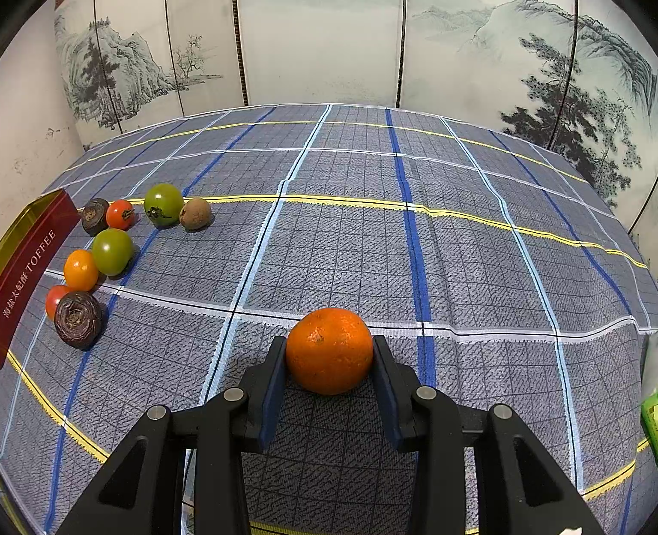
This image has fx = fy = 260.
The distance from the spot at 267,478 to the checked tablecloth at 351,243 is 0.146 meters.
The distance from the spot at 524,253 to the spot at 507,305 is 0.065 meters.
The distance from the spot at 218,142 to the spot at 246,426 is 0.365 meters.
The distance from the spot at 375,173 to the spot at 115,171 is 0.409 meters.
Measured from the camera, the closer of the spot at 524,253 and the spot at 115,171 is the spot at 524,253.
Along the camera's viewing axis, the spot at 375,173 is 0.241 meters out.
